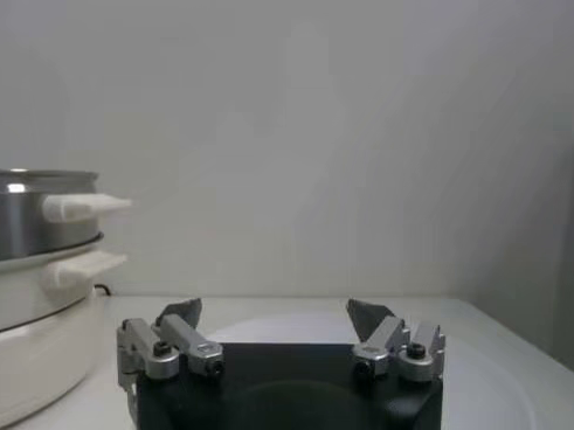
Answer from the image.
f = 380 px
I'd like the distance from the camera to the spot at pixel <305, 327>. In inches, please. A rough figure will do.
The spot at pixel <305, 327> sits about 22in away.
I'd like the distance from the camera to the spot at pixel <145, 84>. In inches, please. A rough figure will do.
The spot at pixel <145, 84> sits about 26in away.
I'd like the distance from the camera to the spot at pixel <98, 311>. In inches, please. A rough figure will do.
The spot at pixel <98, 311> sits about 18in away.
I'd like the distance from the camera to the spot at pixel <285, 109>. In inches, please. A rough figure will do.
The spot at pixel <285, 109> sits about 26in away.
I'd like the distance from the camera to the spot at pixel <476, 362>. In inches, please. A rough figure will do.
The spot at pixel <476, 362> sits about 18in away.
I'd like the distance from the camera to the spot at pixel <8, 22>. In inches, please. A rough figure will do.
The spot at pixel <8, 22> sits about 25in away.
